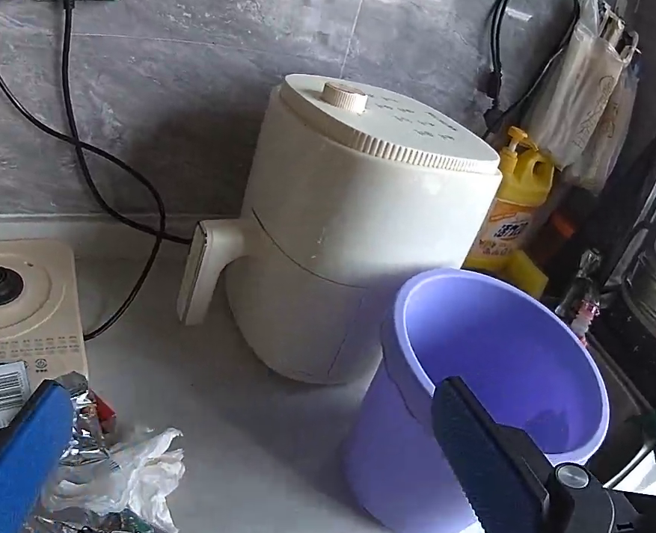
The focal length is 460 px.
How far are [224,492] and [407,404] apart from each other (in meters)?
0.172

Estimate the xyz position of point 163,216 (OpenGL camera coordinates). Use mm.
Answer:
(-168, 52, -450)

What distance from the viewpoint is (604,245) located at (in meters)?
0.733

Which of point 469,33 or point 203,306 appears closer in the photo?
point 203,306

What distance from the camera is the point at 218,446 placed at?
36.5 cm

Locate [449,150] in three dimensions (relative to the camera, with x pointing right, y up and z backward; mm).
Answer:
(99, 91, -352)

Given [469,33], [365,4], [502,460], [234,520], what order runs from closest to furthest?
[502,460]
[234,520]
[365,4]
[469,33]

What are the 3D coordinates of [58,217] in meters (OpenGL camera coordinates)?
(-0.306, 0.056, -0.461)

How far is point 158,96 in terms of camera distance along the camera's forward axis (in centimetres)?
43.6

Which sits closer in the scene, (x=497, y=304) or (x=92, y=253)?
(x=497, y=304)

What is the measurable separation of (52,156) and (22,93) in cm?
8.1

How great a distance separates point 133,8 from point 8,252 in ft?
0.971

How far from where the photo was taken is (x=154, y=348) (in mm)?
427

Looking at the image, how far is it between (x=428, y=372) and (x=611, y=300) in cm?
51.9

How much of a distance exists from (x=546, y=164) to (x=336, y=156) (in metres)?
0.510

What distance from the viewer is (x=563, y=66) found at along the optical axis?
0.587 metres

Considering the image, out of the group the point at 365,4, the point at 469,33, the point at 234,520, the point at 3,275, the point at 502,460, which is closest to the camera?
the point at 502,460

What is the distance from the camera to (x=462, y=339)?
416 millimetres

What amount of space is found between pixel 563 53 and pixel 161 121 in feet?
1.939

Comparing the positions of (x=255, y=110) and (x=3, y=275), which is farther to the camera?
(x=255, y=110)

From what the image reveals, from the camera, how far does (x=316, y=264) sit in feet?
1.214

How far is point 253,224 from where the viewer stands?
0.415 metres

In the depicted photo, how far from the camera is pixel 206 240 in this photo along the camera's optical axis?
0.385 m
